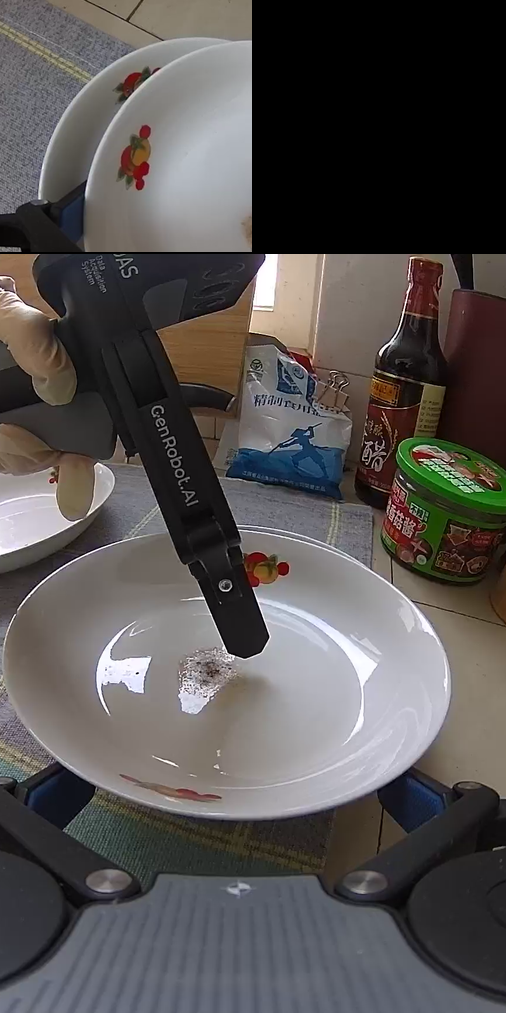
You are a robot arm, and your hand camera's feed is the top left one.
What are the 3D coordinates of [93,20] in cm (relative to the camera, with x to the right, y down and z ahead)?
(-2.3, -6.9, 20.6)

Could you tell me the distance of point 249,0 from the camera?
228 mm

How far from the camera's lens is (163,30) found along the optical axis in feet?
0.691

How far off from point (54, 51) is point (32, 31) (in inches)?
0.88

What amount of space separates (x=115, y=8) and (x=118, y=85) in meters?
0.082

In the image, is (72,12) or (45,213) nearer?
(45,213)

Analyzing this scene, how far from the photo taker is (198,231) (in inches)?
5.70

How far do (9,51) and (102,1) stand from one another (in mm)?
72

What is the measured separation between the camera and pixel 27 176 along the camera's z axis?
17.4 centimetres

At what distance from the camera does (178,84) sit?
0.478ft

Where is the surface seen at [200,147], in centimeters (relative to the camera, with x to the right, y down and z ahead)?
(3.6, 1.1, 15.6)

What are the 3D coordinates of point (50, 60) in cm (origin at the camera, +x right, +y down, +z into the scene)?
(-4.7, -3.9, 19.3)

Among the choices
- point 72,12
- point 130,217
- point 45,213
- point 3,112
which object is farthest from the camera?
point 72,12

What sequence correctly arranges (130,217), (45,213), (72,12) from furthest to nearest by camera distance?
(72,12)
(130,217)
(45,213)

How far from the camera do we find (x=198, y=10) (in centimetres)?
21.9

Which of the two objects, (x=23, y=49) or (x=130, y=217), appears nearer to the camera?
(x=130, y=217)

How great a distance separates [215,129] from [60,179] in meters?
0.079

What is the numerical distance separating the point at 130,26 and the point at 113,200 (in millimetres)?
122

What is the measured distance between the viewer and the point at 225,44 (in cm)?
14.7

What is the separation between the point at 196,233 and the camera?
5.68 inches

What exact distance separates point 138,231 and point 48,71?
10.8 centimetres

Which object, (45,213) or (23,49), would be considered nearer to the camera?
(45,213)

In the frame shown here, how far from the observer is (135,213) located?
143 millimetres
